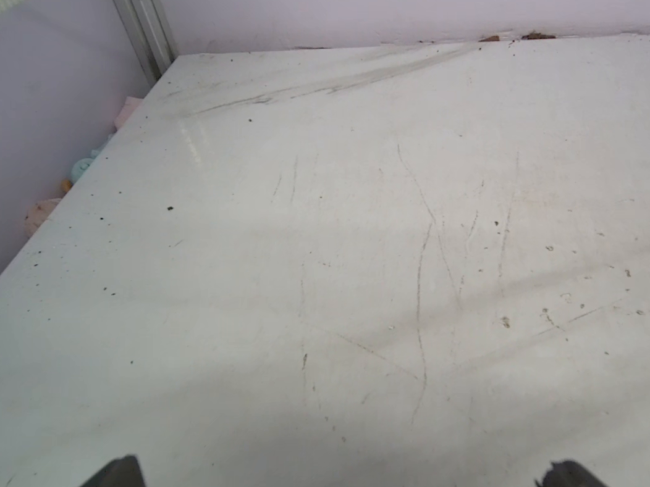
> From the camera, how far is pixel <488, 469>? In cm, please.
roughly 15 centimeters
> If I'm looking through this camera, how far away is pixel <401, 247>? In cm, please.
roughly 23 centimeters
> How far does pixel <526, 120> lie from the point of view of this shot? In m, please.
roughly 0.29 meters
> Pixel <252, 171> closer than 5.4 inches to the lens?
no
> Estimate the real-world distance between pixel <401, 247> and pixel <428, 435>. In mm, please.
roughly 97 millimeters
